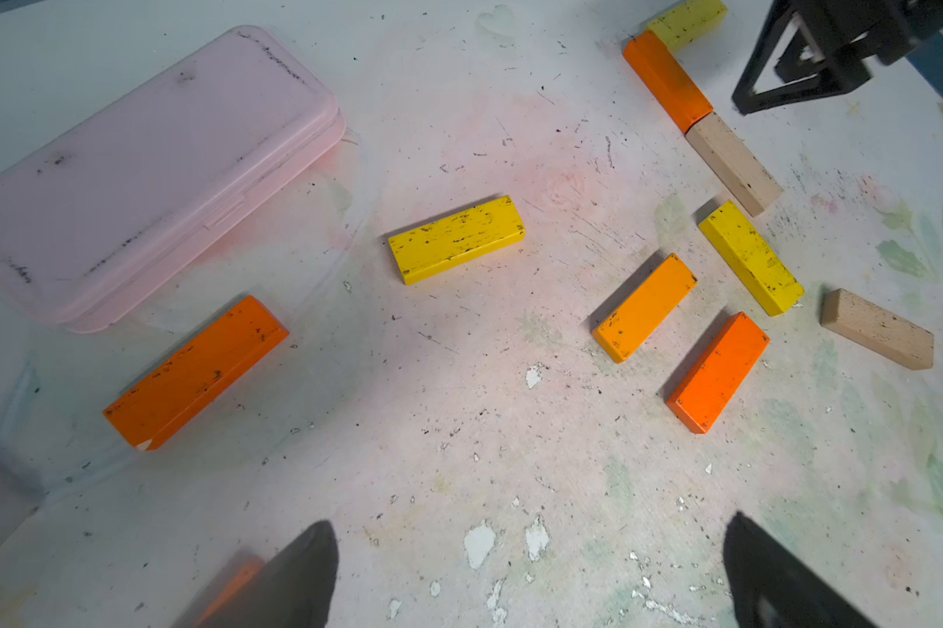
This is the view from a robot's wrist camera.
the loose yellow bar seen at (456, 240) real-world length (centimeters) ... 8.9
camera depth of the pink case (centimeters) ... 22.6
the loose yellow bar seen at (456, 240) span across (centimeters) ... 3.5
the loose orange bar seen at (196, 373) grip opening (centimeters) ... 3.3
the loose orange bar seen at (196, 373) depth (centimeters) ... 22.0
